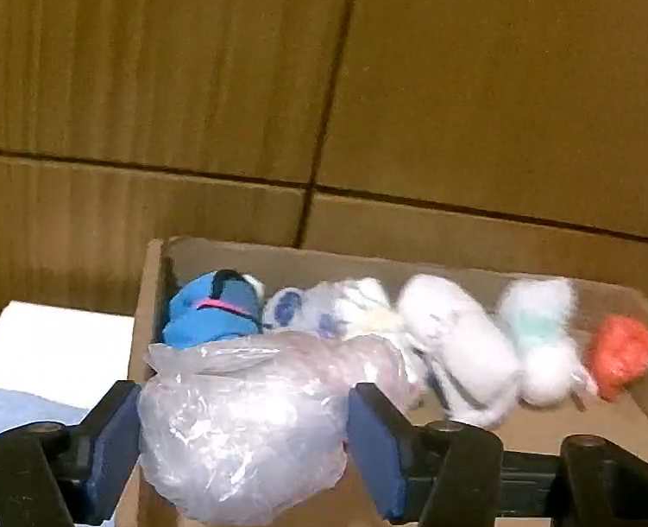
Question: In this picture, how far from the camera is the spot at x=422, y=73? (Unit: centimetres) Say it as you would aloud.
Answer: Thirty-two centimetres.

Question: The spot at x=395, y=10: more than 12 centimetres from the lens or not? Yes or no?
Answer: Yes.

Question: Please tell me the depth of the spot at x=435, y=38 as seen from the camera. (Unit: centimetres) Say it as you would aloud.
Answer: Thirty-one centimetres.

